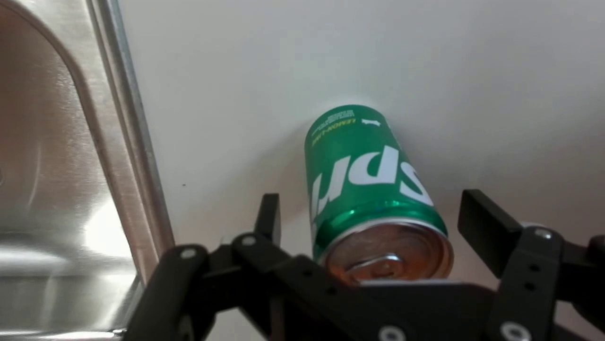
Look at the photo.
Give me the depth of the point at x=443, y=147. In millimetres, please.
227 mm.

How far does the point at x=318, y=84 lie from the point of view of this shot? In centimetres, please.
20.0 cm.

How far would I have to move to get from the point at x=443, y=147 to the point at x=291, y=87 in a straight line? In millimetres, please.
107 mm.

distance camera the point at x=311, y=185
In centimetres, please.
17.1 cm.

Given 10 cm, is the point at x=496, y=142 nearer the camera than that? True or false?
False.

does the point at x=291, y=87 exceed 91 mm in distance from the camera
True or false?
True.

